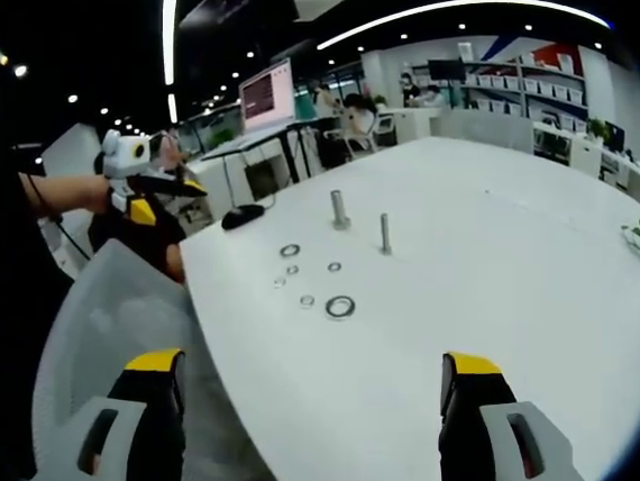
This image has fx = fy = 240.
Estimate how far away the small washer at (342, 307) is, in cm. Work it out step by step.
True size ≈ 3.3 cm
Edge pixels: (326, 307), (355, 307)
Apparent size = 355 - 326 = 29 px
Distance from the camera = focal length * true size / apparent size = 240 * 3.3 / 29 = 27.3 cm
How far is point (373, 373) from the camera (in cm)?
18.4
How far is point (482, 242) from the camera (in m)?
0.277
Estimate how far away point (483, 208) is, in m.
0.345
